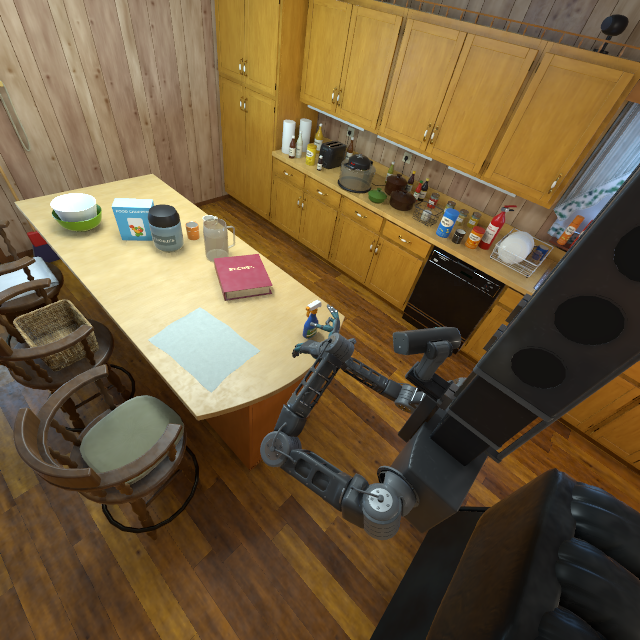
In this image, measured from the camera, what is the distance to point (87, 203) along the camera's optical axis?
6.664ft

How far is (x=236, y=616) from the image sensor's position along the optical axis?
1.60 metres

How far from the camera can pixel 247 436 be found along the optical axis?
174.7cm

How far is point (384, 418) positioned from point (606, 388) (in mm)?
1513

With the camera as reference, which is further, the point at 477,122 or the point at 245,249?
the point at 477,122

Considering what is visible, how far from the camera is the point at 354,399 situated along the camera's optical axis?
2.54 meters

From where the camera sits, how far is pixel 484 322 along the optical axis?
2640mm

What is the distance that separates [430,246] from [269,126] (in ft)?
6.52

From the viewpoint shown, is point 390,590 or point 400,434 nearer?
point 400,434

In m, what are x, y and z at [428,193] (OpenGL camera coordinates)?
(1.005, 1.172, -3.068)

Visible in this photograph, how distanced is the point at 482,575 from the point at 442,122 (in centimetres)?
269.9

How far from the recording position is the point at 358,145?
131.82 inches

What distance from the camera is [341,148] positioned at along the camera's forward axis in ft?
10.40

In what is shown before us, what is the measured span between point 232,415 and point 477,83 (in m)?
2.61

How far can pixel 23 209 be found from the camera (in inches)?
81.15

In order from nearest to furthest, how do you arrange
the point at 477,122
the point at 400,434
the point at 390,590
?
the point at 400,434 < the point at 390,590 < the point at 477,122

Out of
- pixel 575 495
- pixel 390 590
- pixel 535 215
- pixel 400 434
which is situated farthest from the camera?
pixel 535 215

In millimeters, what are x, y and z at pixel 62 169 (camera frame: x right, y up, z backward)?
(-2251, 1316, -2895)

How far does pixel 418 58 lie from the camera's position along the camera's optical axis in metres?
2.37

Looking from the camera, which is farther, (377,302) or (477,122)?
(377,302)

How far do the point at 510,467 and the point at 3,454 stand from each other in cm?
322.6

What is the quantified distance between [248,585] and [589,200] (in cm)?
314.3

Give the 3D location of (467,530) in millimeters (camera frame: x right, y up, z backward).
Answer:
(728, -1040, -1635)
